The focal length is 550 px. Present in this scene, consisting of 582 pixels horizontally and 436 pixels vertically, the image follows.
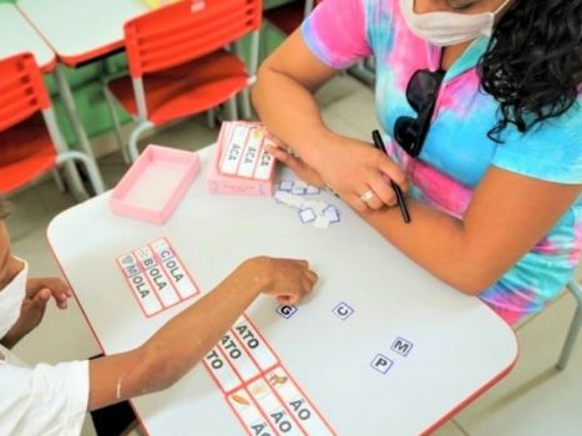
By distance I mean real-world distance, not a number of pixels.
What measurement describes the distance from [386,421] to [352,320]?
18 cm

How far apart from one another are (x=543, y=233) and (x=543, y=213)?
5 cm

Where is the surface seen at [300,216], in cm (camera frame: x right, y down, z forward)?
(2, 0, 111)

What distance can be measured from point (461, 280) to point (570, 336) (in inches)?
37.3

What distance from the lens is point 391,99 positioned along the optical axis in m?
1.12

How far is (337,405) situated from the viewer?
856 mm

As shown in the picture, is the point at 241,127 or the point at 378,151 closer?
the point at 378,151

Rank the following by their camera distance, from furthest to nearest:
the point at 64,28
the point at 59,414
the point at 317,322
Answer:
the point at 64,28 → the point at 317,322 → the point at 59,414

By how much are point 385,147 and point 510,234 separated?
0.42 m

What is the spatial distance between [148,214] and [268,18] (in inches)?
75.6

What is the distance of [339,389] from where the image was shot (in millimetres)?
872

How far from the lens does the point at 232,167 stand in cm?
114

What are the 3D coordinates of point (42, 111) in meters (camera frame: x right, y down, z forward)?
(-0.82, -0.35, 1.77)

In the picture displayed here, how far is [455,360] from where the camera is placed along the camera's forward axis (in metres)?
0.91

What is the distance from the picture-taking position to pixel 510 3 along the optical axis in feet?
2.74

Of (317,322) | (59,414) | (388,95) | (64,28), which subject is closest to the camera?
(59,414)

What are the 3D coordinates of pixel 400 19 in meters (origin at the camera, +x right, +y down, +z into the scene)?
(0.21, -0.38, 1.06)

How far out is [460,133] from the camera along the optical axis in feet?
3.23

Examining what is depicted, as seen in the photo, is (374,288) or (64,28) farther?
(64,28)

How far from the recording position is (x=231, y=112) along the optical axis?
8.46 feet

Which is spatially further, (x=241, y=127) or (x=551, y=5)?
(x=241, y=127)

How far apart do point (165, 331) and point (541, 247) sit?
777mm

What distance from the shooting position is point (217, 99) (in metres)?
2.10
